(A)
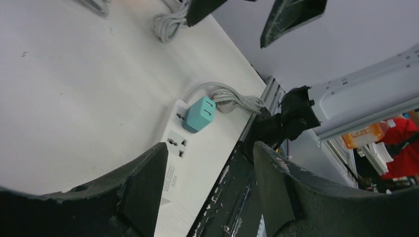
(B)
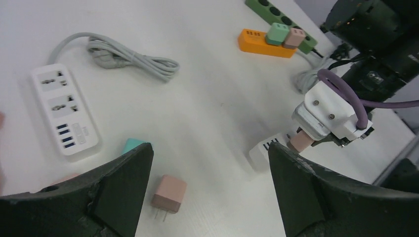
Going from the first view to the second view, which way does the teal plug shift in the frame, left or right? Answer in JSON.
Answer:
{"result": "right"}
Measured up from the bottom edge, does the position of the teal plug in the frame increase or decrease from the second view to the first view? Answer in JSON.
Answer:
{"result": "decrease"}
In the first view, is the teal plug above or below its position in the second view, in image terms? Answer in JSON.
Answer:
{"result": "below"}
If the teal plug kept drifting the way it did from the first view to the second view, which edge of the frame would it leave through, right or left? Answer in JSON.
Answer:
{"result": "right"}
